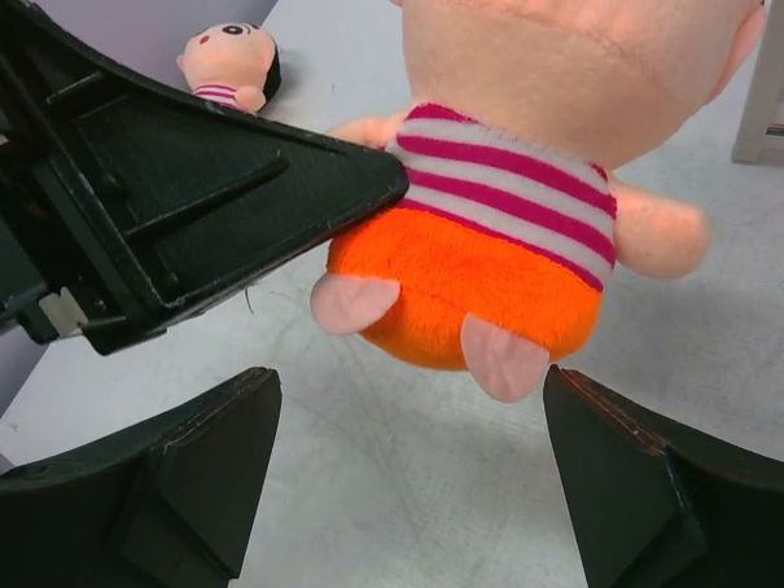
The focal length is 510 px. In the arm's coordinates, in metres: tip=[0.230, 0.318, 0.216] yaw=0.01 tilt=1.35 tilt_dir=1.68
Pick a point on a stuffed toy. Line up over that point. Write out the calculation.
Stuffed toy: at (480, 277)
Where the gripper would land: (537, 476)
Gap right in the picture: about 0.028 m (as if seen from straight overhead; perspective puts the point's pixel left of the landing spot)
Gap up in the picture: about 0.021 m
Picture right, in the arm's axes = (cos(yaw), sin(yaw)) = (cos(0.01), sin(0.01)) = (1.000, 0.010)
Picture up, in the arm's axes = (-sin(yaw), cos(yaw)) = (-0.010, 1.000)
Move = gap right * picture right + gap up * picture up = 0.028 * (1.000, 0.010) + 0.021 * (-0.010, 1.000) = (0.028, 0.021) m
Target = tip + move = (0.230, 0.318) + (0.028, 0.021) = (0.258, 0.339) m
Distance to move = sqrt(0.028^2 + 0.021^2) = 0.035 m
Lined up to begin with (within 0.02 m)? 0.035 >= 0.02, so no
